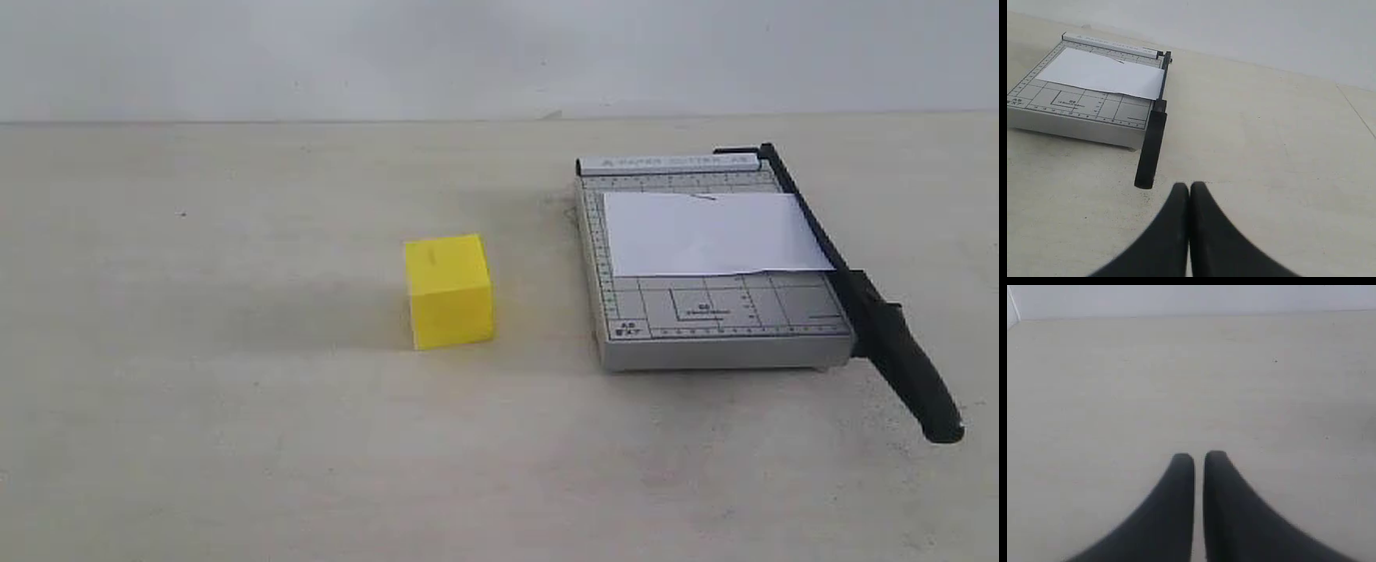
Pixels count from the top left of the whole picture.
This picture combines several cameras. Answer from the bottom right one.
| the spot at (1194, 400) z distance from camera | 468mm |
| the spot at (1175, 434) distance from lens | 420mm |
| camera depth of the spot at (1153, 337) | 618mm |
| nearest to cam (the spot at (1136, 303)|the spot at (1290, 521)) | The spot at (1290, 521) |
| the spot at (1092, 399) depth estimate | 486mm |
